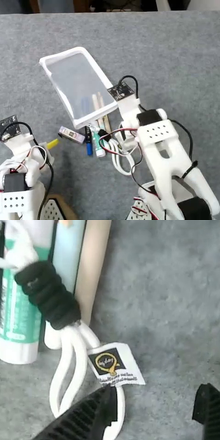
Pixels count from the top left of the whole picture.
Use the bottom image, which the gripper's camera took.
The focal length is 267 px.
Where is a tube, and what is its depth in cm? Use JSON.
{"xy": [20, 320], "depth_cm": 13.3}
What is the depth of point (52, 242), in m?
0.126
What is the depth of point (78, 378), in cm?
13.9
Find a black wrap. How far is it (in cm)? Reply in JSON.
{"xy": [48, 293], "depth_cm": 11.6}
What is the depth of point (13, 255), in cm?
11.7
